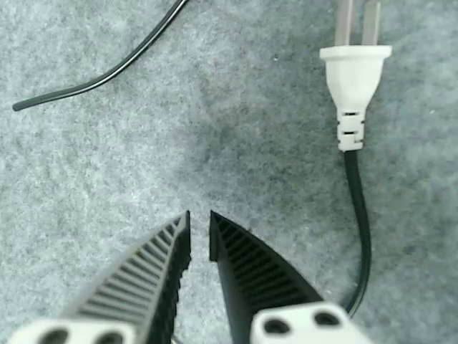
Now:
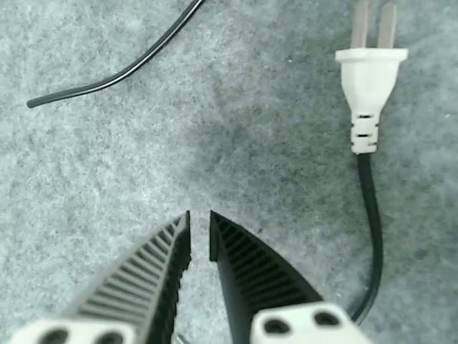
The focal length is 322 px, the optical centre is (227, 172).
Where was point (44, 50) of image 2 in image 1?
[30, 52]
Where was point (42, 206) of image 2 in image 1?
[32, 210]
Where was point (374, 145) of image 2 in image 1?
[360, 142]
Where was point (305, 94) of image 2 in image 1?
[291, 92]
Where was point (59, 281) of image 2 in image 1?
[51, 284]
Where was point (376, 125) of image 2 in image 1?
[361, 122]
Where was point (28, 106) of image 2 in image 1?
[14, 109]
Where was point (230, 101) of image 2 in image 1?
[217, 101]
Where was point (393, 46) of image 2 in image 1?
[377, 43]
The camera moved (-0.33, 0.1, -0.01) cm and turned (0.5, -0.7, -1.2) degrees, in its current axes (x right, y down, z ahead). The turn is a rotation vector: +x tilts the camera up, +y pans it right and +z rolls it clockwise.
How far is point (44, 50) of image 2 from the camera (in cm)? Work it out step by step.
Same point in image 1: (30, 52)
Lens distortion: small
Corrected for the turn = (30, 52) rotated by (-0.5, 0.7, 1.2) degrees = (38, 52)
Shift in x = 38 - 44 = -6 px, too small to triangulate
Estimated depth ≈ 17.4 cm
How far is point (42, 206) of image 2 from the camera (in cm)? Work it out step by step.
Same point in image 1: (32, 210)
Lens distortion: small
Corrected for the turn = (32, 210) rotated by (-0.5, 0.7, 1.2) degrees = (36, 209)
Shift in x = 36 - 42 = -6 px, too small to triangulate
Estimated depth ≈ 18.0 cm
